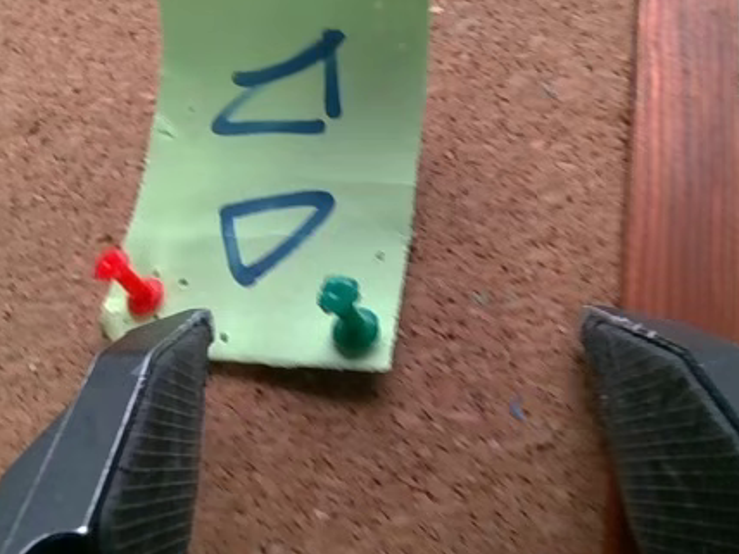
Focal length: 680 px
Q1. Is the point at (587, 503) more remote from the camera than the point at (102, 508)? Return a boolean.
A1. True

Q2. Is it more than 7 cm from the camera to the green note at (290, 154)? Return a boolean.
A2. True

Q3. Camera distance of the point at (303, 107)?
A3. Depth: 12.3 cm.

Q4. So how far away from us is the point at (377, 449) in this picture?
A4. Looks like 10.0 cm.

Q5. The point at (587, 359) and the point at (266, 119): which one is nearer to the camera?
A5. Closer: the point at (587, 359)

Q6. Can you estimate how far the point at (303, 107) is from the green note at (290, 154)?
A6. They're about 0.9 cm apart.

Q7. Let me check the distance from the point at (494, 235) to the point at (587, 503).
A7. They're about 4.4 cm apart.

